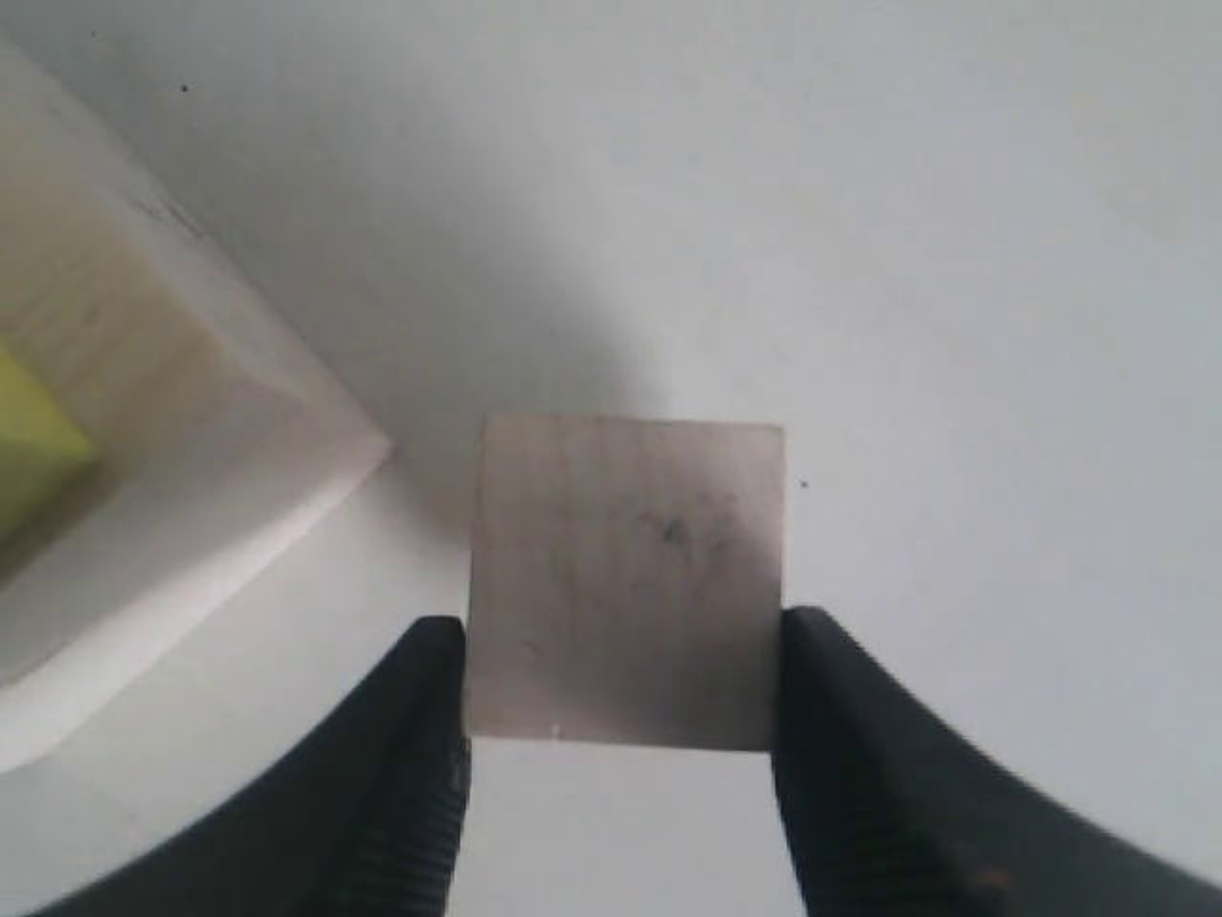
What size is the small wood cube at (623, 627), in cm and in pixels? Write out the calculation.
Real size ~ 3.6 cm
Edge pixels: (618, 742), (634, 421)
Apparent size = sqrt((634 - 618)**2 + (742 - 421)**2) = 321 px
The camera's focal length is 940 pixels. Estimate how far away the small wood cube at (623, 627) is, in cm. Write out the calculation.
Depth = focal length * real size / apparent size = 940 * 3.6 / 321 = 10.5 cm
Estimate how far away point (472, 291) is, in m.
0.175
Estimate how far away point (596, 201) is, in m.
0.177
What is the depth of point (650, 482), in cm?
11.2
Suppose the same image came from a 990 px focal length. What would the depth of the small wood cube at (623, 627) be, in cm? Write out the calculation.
Depth = focal length * real size / apparent size = 990 * 3.6 / 321 = 11.1 cm
